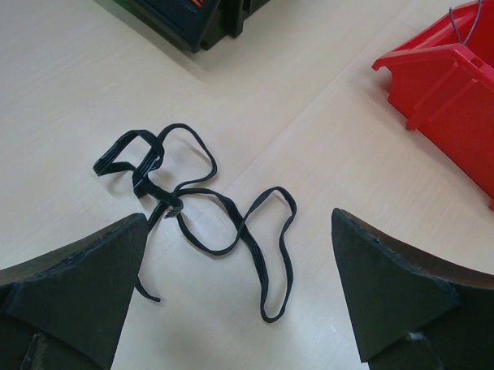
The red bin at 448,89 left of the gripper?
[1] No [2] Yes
[1]
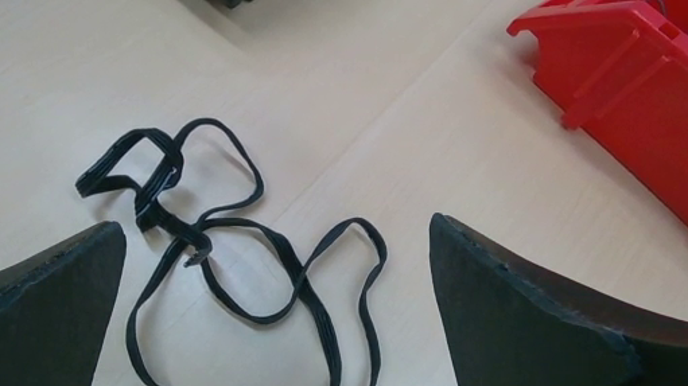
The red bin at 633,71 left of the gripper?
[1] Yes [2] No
[2]
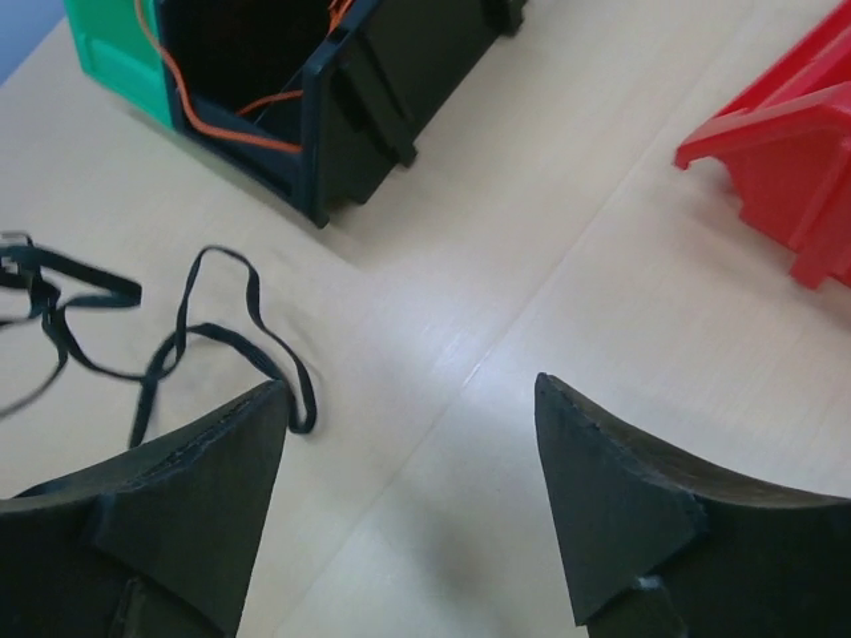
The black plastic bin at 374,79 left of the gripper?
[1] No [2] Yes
[2]
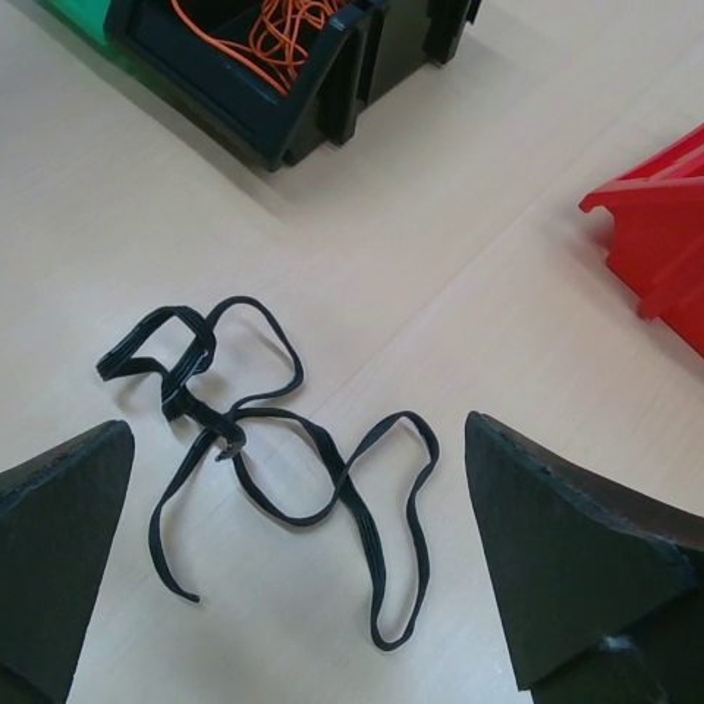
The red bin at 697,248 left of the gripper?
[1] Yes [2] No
[2]
